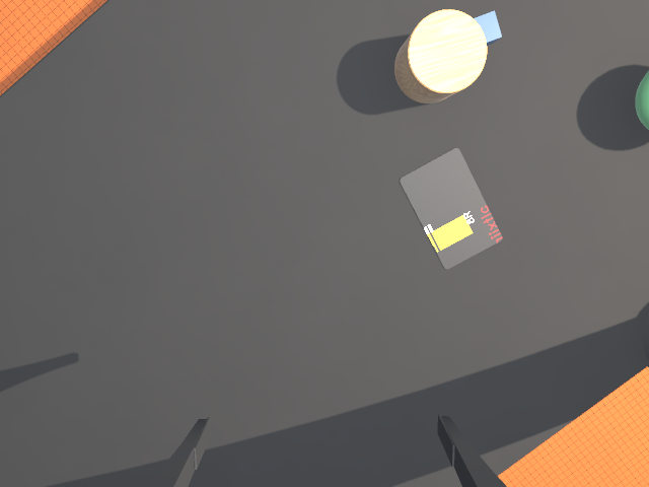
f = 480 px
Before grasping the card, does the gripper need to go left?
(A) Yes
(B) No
(B) No
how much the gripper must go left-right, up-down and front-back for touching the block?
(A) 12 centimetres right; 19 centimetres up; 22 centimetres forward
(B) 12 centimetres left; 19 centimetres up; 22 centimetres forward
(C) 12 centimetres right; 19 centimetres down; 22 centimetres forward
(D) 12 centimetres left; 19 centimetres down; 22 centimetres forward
(A) 12 centimetres right; 19 centimetres up; 22 centimetres forward
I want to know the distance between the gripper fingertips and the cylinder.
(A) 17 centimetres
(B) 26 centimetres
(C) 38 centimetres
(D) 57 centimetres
(B) 26 centimetres
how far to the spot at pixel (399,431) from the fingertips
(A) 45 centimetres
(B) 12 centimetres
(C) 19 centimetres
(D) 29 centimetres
(D) 29 centimetres
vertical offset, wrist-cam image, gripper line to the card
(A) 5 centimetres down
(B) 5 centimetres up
(B) 5 centimetres up
